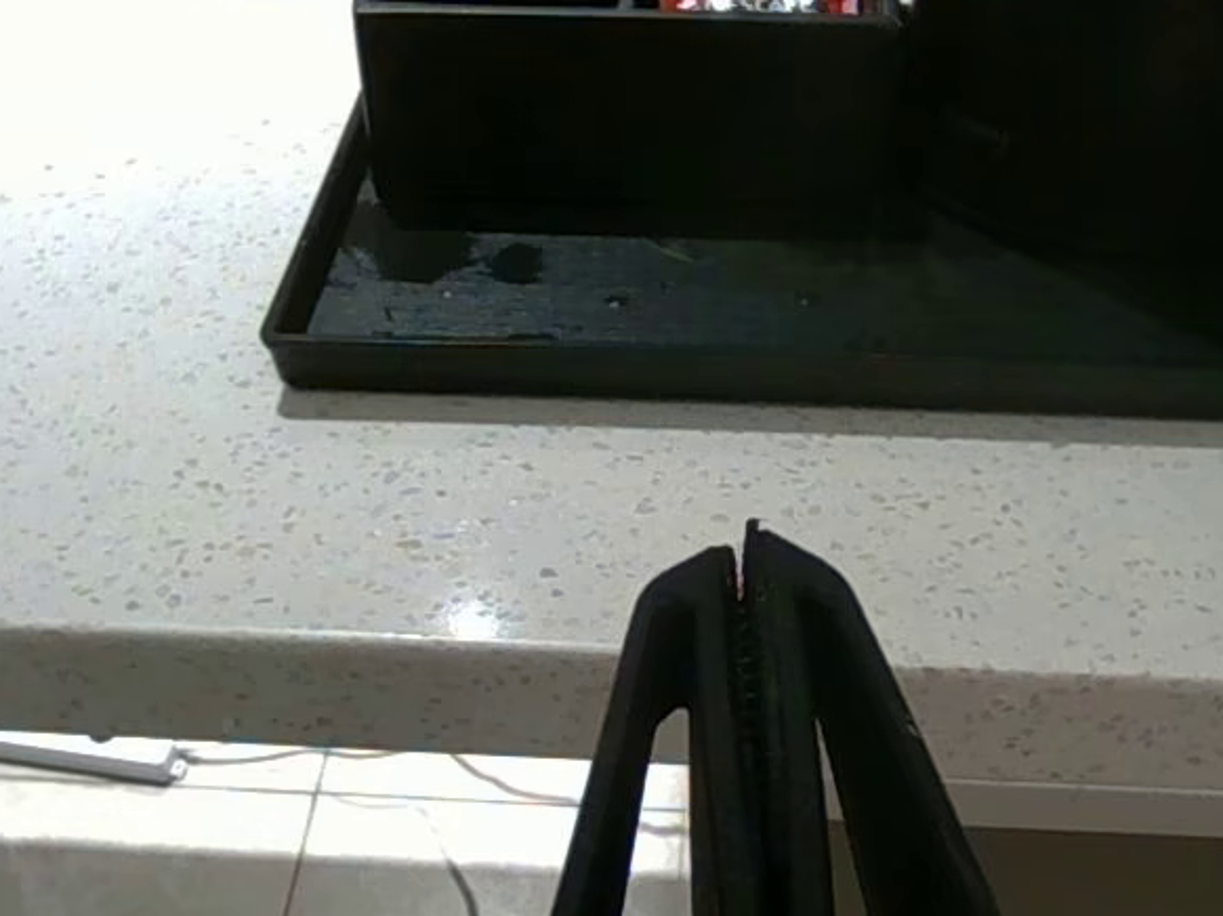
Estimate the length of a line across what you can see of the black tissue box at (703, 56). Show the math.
Actual size ≈ 15.7 cm
Opposite edges: (360, 56), (898, 56)
Size in the image = 898 − 360 = 538 px
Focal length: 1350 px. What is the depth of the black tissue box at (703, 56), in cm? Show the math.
Depth = focal length × actual size / size in the image = 1350 × 15.7 / 538 = 39.4 cm
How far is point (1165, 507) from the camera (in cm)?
32.7
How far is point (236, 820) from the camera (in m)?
1.291
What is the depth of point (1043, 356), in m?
0.363
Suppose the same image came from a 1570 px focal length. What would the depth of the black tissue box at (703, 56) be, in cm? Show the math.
Depth = focal length × actual size / size in the image = 1570 × 15.7 / 538 = 45.8 cm
